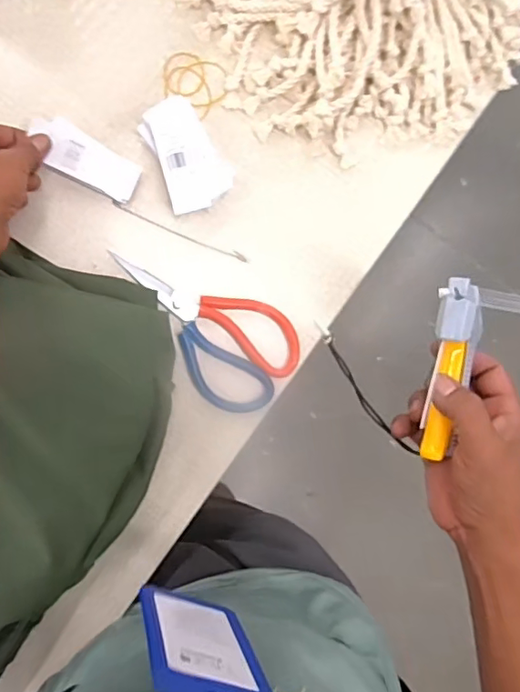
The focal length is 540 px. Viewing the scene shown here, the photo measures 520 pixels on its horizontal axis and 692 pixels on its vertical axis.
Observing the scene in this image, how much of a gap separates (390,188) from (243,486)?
92.3 cm

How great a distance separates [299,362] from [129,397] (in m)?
0.165

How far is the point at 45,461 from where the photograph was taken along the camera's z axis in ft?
1.312

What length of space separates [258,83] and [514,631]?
456 millimetres

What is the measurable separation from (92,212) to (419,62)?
31.6 centimetres

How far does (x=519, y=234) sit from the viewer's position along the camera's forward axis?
142.3cm

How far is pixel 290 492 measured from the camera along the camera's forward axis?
4.474 ft

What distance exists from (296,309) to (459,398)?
0.180m

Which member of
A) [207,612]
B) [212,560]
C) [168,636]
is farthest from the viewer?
[212,560]

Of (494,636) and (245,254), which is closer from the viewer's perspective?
(494,636)

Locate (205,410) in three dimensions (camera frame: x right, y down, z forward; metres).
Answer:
(-0.053, 0.060, 0.508)

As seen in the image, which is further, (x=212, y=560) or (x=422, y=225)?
(x=422, y=225)

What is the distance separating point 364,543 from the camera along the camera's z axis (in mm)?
1427

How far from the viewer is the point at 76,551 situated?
41.7 cm

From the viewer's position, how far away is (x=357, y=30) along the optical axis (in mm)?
476

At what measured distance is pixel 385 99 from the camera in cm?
50.8

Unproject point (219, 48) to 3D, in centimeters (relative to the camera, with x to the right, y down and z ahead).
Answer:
(-3.8, -26.4, 47.9)

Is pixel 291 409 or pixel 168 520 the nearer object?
pixel 168 520

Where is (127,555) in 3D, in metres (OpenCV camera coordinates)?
(-0.126, 0.195, 0.497)

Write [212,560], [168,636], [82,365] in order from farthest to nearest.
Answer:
1. [212,560]
2. [82,365]
3. [168,636]

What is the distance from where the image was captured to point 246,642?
0.341 meters

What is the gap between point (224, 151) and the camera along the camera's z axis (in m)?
0.491

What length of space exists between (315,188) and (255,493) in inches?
37.21
